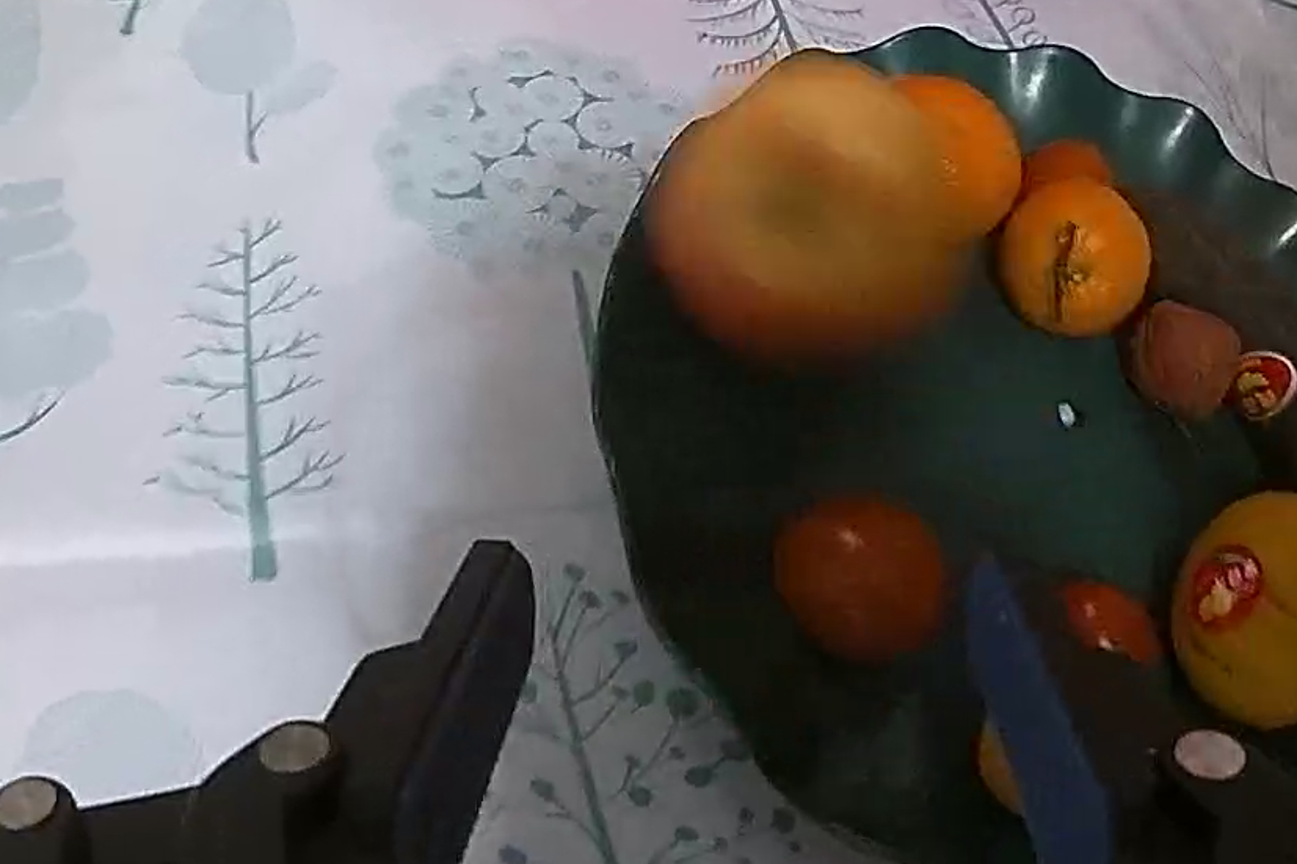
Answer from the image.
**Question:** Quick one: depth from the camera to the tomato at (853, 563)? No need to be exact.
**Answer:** approximately 181 mm

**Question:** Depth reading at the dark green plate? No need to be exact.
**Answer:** approximately 232 mm

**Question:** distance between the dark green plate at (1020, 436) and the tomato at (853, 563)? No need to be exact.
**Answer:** approximately 72 mm

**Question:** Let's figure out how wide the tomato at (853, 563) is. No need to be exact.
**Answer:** approximately 34 mm

